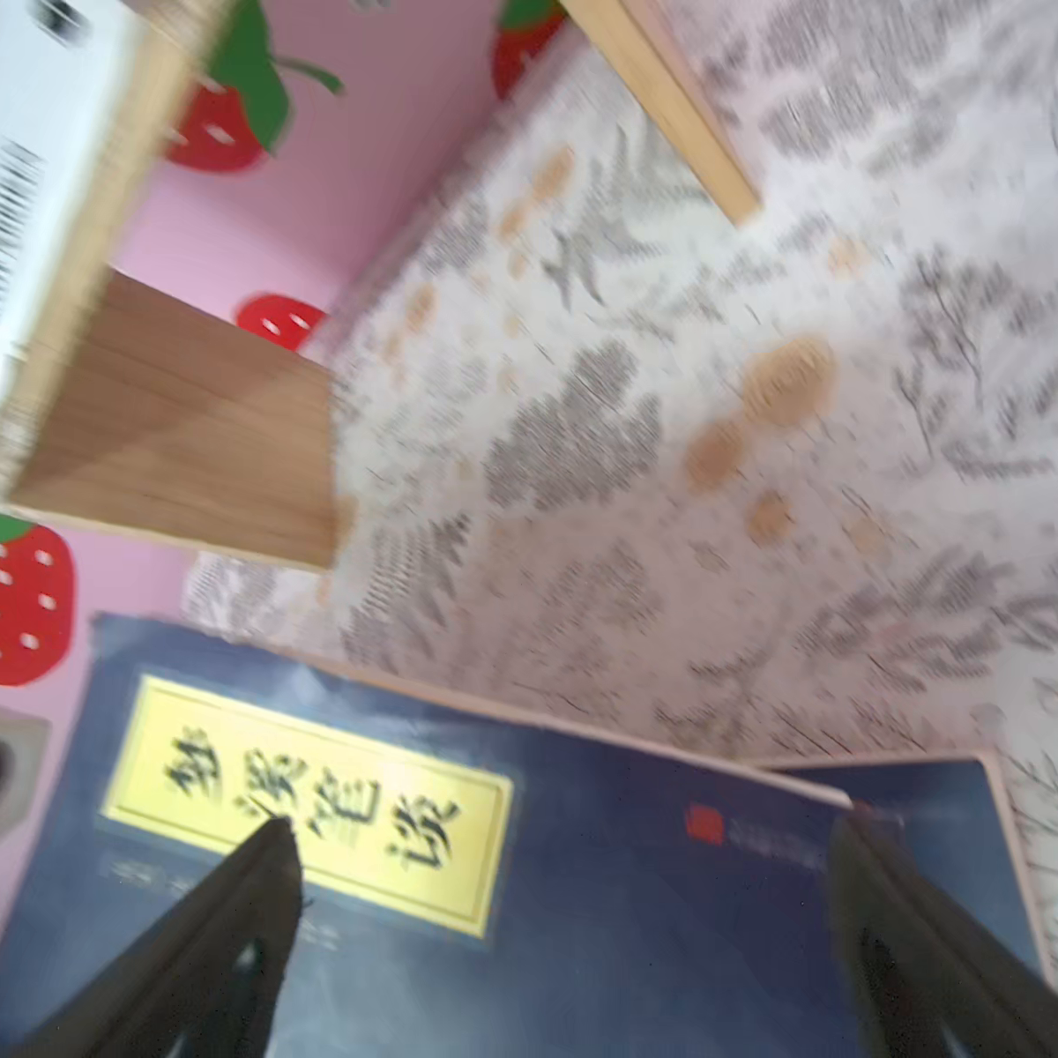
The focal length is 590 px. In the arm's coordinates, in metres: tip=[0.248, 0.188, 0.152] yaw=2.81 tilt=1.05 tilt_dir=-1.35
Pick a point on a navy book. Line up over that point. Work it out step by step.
Navy book: pixel (599, 915)
Spot straight below the gripper: (692, 831)
Offset right in the picture: about -0.019 m
Offset up in the picture: about -0.015 m
Picture right, in the arm's axes = (cos(yaw), sin(yaw)) = (cos(2.81), sin(2.81)) = (-0.946, 0.326)
Picture up, in the arm's axes = (-sin(yaw), cos(yaw)) = (-0.326, -0.946)
Move = offset right * picture right + offset up * picture up = -0.019 * (-0.946, 0.326) + (-0.015) * (-0.326, -0.946) = (0.023, 0.008) m
Target = tip + move = (0.248, 0.188) + (0.023, 0.008) = (0.271, 0.196) m
Distance to move = sqrt(0.023^2 + 0.008^2) = 0.024 m
Already lined up (within 0.02 m)? 0.024 >= 0.02, so no
